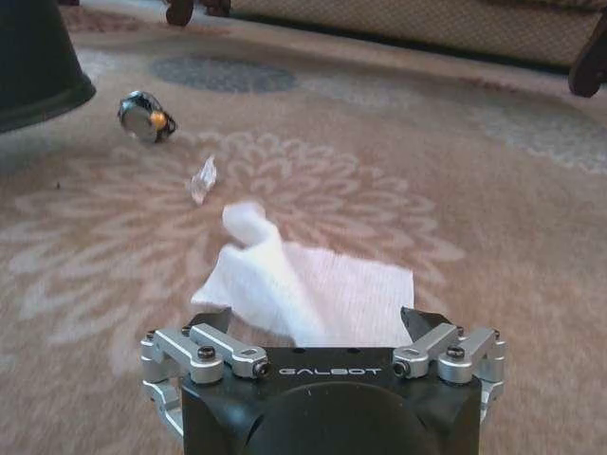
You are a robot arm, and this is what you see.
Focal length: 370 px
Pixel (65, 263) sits 0.303 m from the camera.
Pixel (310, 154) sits 0.555 m from the camera.
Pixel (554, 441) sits 0.225 m from the camera.
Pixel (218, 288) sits 0.296 m from the camera.
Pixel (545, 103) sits 1.086 m from the camera.
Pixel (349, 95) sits 0.876 m from the camera.
